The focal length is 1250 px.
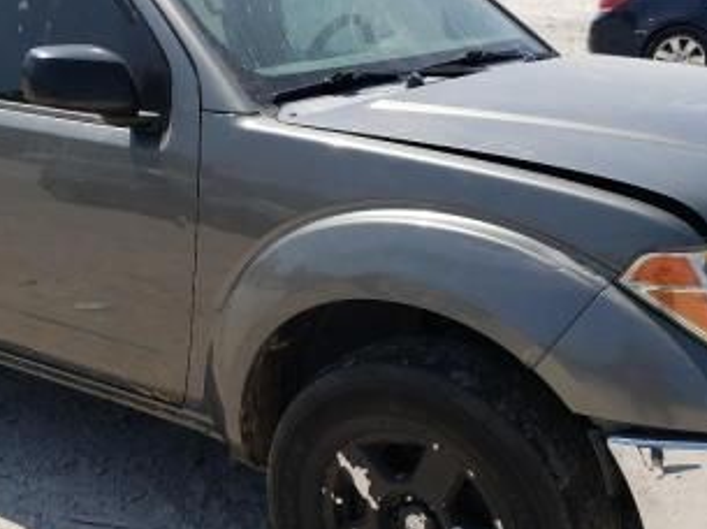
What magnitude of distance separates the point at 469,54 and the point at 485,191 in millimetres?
1133

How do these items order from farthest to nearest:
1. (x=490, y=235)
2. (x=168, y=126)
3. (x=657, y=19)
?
(x=657, y=19) > (x=168, y=126) > (x=490, y=235)

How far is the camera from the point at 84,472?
4.15 meters

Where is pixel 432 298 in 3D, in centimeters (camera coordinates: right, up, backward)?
(17, -7, -277)

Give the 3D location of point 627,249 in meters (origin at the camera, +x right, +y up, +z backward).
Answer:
(0.55, 0.03, -2.59)

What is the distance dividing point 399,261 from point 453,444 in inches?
16.6

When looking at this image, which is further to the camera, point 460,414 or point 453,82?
point 453,82

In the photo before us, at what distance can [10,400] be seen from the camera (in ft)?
15.6

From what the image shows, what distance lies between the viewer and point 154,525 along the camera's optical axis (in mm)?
3819

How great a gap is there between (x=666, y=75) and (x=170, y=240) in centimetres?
149

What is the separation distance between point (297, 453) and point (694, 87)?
4.74 ft

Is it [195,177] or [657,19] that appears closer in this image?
[195,177]

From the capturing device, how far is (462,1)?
4177mm

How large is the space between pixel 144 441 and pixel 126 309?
1112 mm

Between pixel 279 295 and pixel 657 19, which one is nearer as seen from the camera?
pixel 279 295

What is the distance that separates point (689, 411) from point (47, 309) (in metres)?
1.88

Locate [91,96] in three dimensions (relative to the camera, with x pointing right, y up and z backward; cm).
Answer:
(-66, 42, -311)

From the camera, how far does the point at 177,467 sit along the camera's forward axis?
4204 millimetres

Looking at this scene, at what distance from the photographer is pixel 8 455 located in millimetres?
4275

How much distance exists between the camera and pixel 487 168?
2795 millimetres

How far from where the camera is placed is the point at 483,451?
274 centimetres

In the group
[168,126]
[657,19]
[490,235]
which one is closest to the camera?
[490,235]

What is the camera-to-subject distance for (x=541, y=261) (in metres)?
2.66
